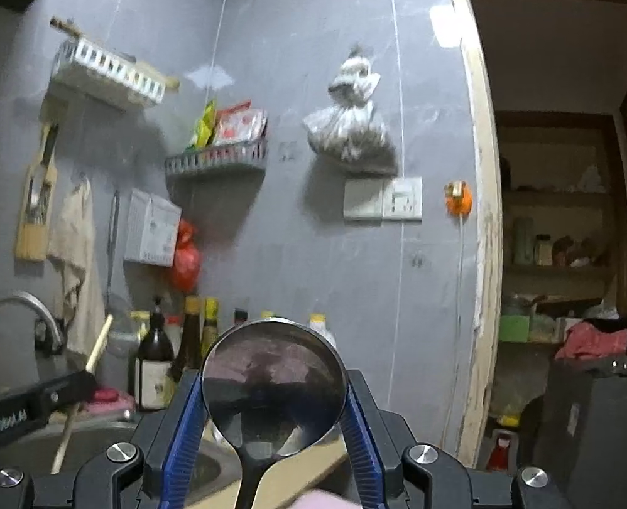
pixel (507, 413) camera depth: 65.7 inches
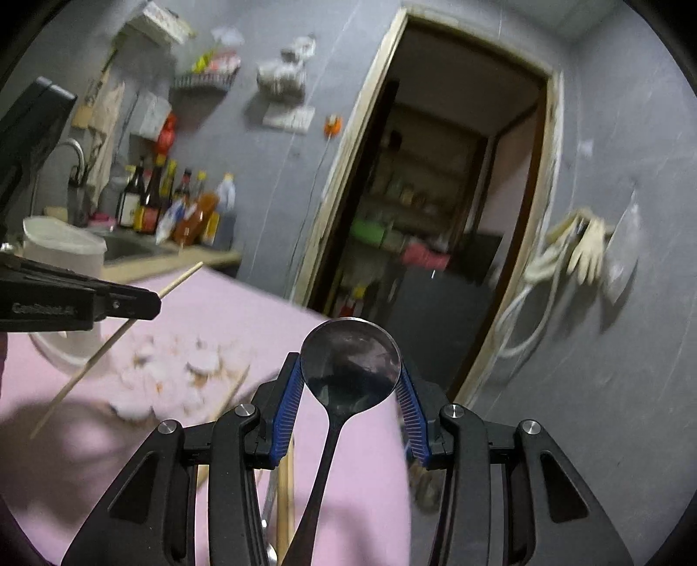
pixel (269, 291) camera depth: 34.8 inches
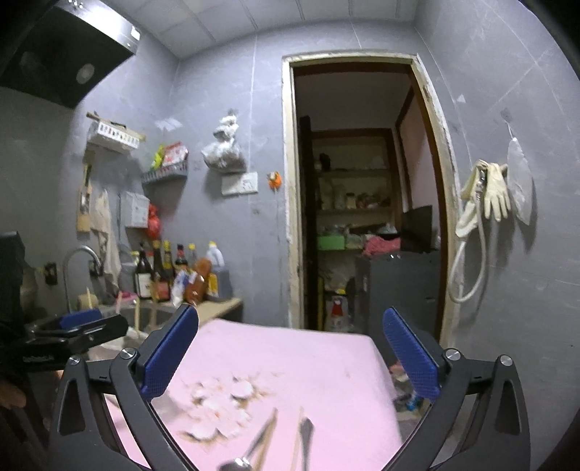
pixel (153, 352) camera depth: 2.6 inches
